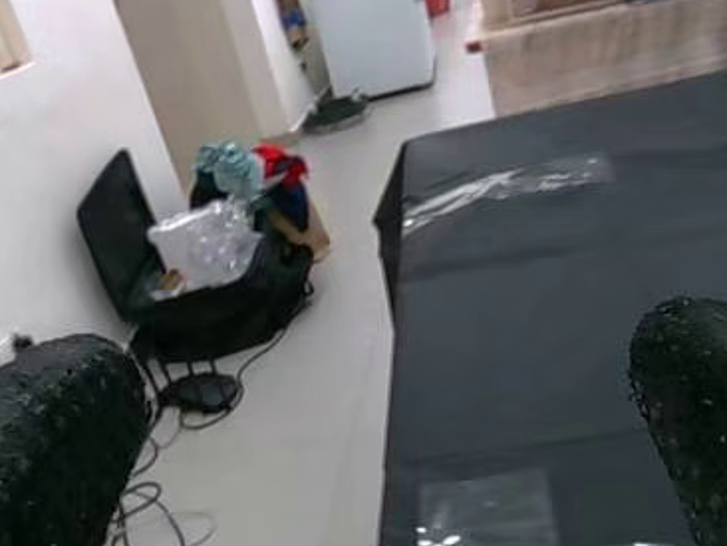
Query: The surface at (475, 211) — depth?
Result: 61.6 cm
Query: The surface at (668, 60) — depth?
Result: 122.9 cm
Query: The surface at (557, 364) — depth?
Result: 41.3 cm
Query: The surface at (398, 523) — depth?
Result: 33.8 cm
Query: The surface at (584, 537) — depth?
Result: 30.5 cm
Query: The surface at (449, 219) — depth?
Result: 61.8 cm
